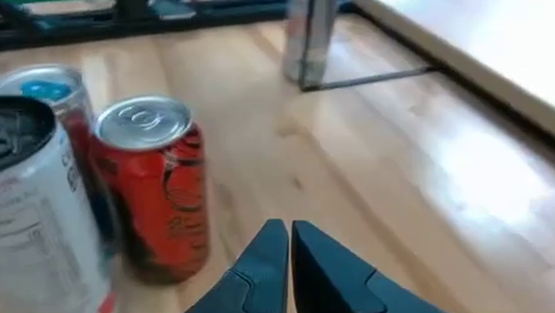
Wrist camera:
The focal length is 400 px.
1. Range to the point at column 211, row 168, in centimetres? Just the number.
37.8
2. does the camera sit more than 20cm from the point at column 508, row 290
yes
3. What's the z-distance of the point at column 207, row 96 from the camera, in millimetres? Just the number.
477
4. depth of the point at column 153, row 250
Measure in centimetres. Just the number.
24.2
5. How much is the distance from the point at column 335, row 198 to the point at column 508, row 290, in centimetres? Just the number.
14.6
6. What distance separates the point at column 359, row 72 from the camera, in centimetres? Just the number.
54.8
